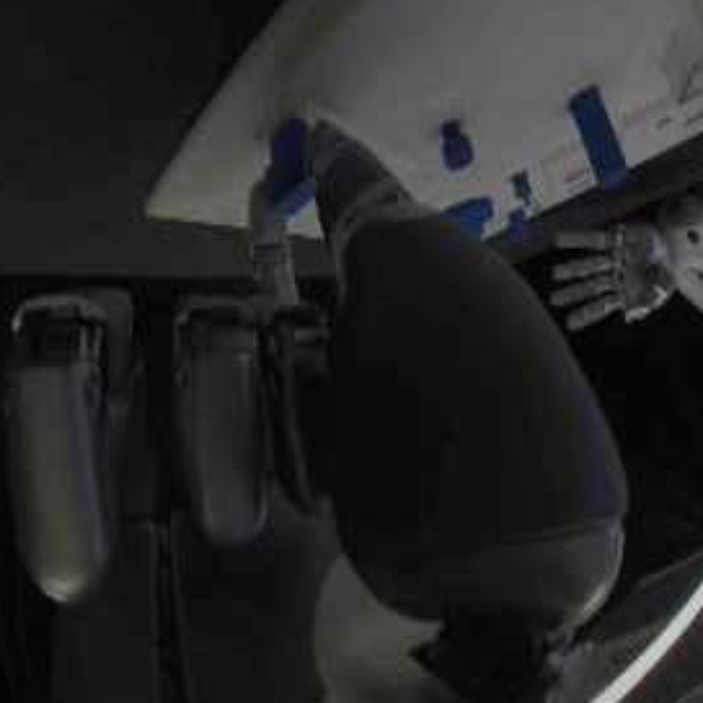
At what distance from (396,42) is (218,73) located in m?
0.063

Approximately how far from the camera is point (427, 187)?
0.222m

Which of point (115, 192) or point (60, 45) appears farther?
point (115, 192)

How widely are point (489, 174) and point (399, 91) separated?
156 mm

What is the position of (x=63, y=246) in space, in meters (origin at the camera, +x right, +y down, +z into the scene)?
(-0.178, -0.043, 0.167)

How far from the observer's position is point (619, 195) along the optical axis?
1.405ft

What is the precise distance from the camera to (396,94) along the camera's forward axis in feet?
0.341

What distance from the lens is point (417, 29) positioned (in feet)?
0.257

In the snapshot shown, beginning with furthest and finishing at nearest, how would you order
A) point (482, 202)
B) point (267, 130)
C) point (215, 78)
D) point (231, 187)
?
point (482, 202) → point (231, 187) → point (267, 130) → point (215, 78)

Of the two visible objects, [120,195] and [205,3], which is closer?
[205,3]

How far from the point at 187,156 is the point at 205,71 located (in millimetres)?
37

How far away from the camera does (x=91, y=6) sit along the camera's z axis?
5.9 cm

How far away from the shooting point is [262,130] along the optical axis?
0.124 m

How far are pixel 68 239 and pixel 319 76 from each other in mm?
177

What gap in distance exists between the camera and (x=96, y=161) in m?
0.117

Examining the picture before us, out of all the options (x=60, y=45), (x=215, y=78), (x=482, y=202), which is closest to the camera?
(x=60, y=45)

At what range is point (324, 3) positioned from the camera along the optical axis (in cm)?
7.3

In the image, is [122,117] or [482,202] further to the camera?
[482,202]

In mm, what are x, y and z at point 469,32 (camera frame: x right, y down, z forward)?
(36, -75, 82)

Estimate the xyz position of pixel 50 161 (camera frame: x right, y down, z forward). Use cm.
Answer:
(-12.9, -5.7, 10.5)

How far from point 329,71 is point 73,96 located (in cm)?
9.2

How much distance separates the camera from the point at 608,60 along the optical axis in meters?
0.102

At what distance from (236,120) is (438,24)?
0.078 meters
